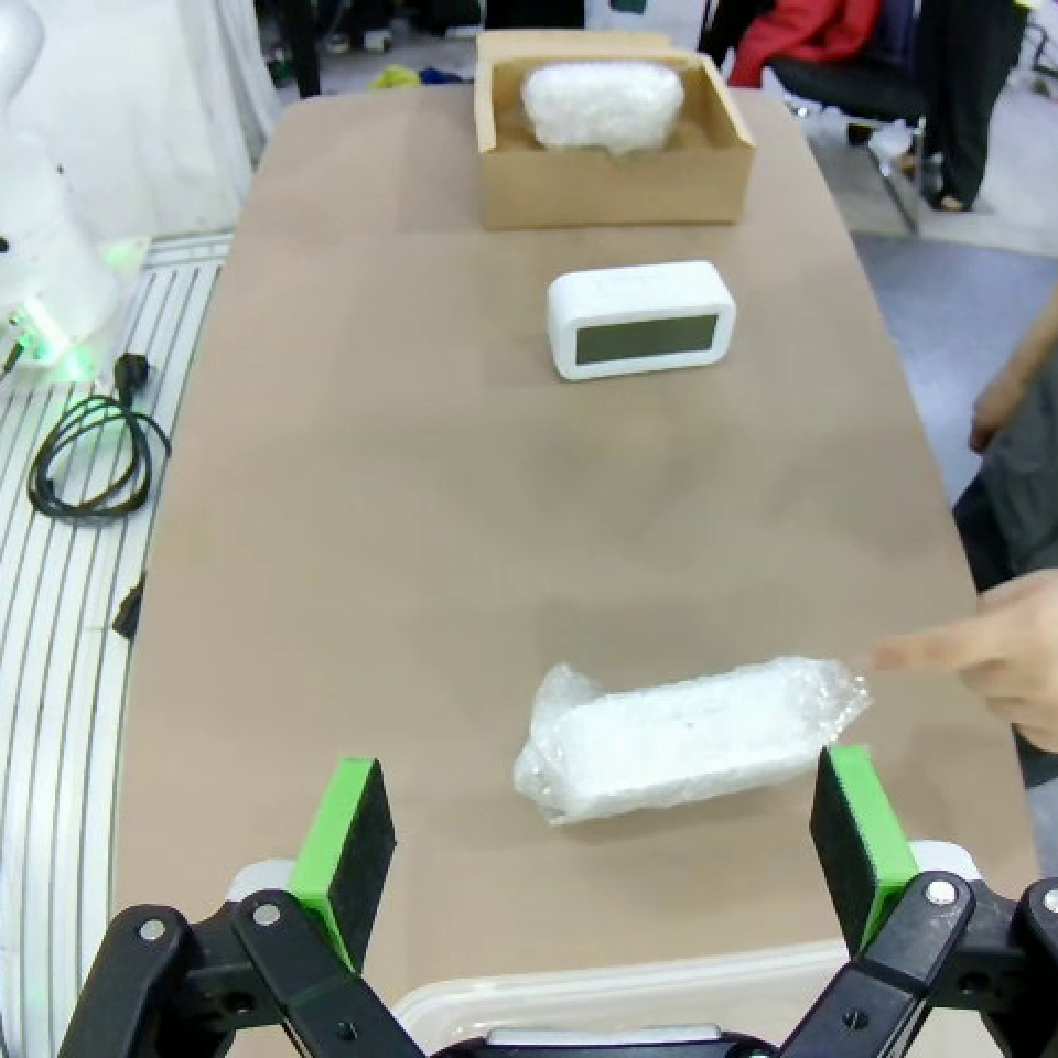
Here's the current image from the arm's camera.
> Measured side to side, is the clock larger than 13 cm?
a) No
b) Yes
a
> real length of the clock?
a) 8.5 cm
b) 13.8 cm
b
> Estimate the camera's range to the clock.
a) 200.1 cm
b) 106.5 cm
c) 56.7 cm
c
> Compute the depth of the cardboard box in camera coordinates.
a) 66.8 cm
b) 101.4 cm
a
